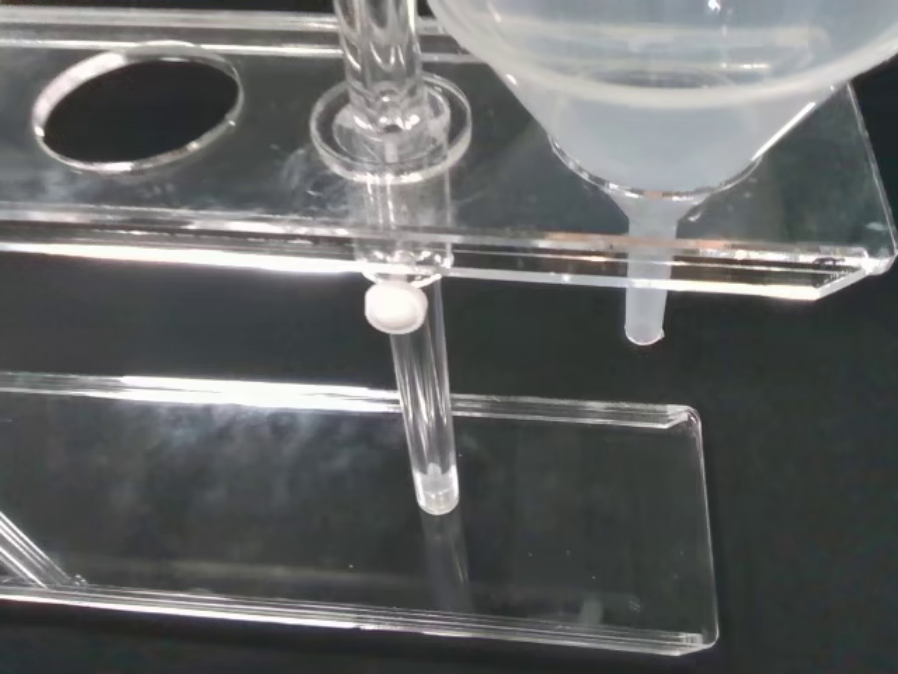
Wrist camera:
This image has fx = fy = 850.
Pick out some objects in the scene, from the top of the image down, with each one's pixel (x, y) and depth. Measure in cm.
clear glass tube: [379, 41]; 16.8 cm
translucent plastic funnel: [672, 96]; 12.4 cm
clear glass tube: [420, 357]; 24.0 cm
clear acrylic rack: [421, 507]; 32.1 cm
clear glass tube: [20, 555]; 32.1 cm

